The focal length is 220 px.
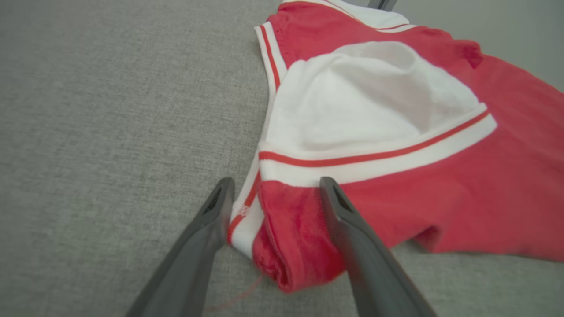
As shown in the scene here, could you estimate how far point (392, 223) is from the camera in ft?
0.324

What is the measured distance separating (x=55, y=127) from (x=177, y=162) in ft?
0.208

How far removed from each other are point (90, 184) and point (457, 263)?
0.602 ft

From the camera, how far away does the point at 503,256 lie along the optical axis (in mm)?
121

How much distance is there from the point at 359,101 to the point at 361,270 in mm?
103

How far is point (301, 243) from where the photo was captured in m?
0.090

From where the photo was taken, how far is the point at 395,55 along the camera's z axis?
0.139 meters

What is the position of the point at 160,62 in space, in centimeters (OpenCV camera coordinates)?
(-7.9, -6.8, 13.6)

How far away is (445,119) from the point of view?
0.445ft

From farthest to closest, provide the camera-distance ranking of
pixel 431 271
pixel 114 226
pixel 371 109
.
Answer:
pixel 371 109
pixel 431 271
pixel 114 226

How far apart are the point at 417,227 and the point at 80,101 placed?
18.2 centimetres

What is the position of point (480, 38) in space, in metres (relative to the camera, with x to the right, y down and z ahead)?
(0.565, -0.373, 0.589)

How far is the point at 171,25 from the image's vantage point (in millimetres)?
161

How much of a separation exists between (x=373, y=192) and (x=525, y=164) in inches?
4.68

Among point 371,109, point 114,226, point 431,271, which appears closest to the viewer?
point 114,226

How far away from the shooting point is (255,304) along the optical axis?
0.279 feet

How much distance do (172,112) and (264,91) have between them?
5.7cm

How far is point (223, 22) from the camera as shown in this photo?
0.178 metres

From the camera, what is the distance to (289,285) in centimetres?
8.1

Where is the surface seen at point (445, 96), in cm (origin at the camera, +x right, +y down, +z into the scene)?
(10.3, -4.6, 13.4)

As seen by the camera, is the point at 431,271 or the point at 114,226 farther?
the point at 431,271

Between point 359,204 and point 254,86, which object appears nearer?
point 359,204

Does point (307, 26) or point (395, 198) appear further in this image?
point (307, 26)
